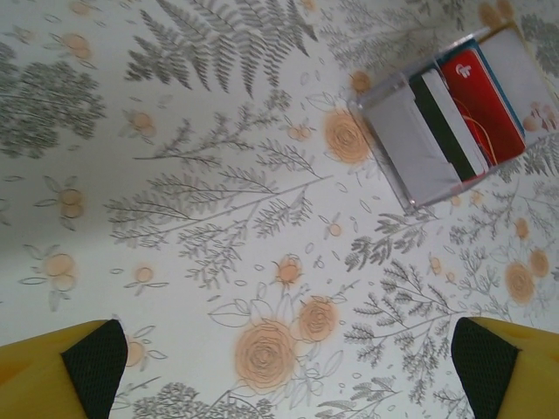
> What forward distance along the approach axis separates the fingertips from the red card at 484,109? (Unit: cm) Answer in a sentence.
Along where the gripper points, the separation between its tips and the red card at 484,109 is 19.1cm.
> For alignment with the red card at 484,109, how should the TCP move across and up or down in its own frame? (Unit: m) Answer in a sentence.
In the gripper's own frame, pointing the fingers straight at the red card at 484,109 calls for a shift of 0.149m right and 0.029m up.
